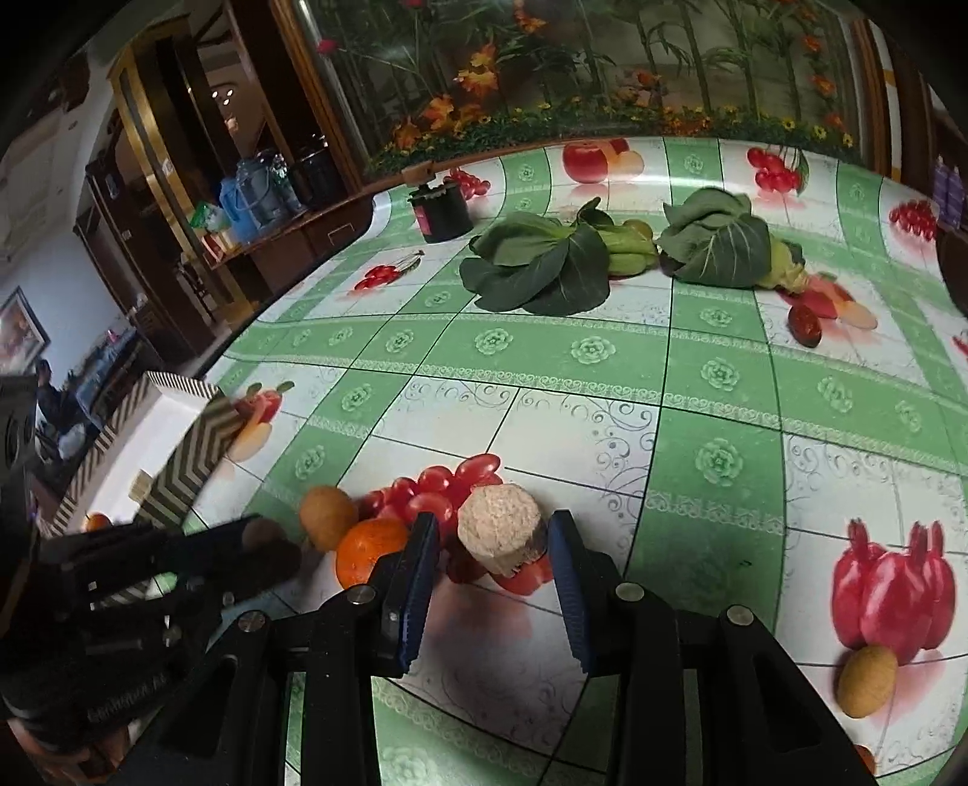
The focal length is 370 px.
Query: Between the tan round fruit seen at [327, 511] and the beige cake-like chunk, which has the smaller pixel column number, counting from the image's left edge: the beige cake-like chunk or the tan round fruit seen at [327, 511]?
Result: The tan round fruit
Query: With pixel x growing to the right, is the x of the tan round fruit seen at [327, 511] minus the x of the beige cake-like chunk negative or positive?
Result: Negative
